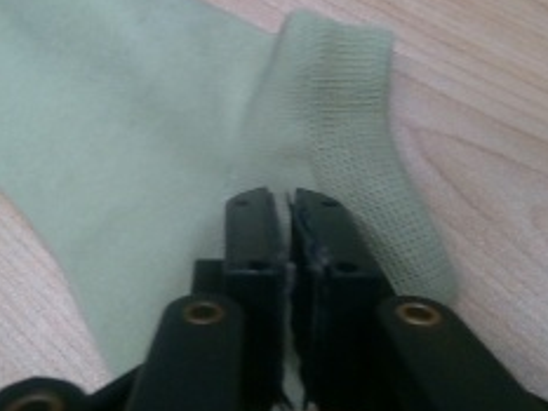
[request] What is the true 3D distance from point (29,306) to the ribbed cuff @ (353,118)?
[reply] 8.4 cm.
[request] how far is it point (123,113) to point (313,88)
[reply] 4.4 cm.
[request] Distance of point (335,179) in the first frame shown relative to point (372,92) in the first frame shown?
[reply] 3.1 cm.
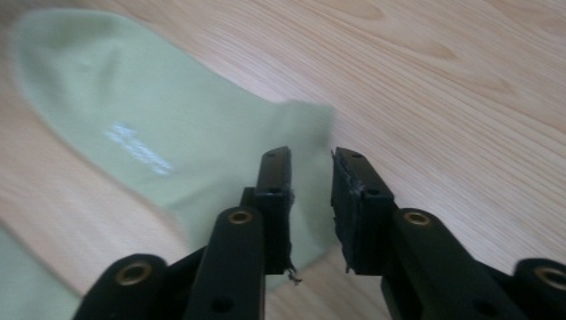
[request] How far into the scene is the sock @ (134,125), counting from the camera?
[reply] 15.6 cm.
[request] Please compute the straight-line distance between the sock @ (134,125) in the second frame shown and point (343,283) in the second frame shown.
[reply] 13.3 cm.
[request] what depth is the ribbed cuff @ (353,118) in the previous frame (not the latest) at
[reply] 10.3 cm.
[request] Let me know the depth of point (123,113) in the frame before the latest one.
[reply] 11.5 cm.
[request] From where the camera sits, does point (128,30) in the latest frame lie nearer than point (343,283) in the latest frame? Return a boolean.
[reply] False
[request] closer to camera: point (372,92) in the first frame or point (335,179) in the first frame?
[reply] Point (335,179) in the first frame.
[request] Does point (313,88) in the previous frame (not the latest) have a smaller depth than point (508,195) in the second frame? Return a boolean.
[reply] True
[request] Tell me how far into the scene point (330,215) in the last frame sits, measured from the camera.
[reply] 13.0 cm.
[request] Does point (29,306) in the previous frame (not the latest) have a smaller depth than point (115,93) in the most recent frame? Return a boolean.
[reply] True
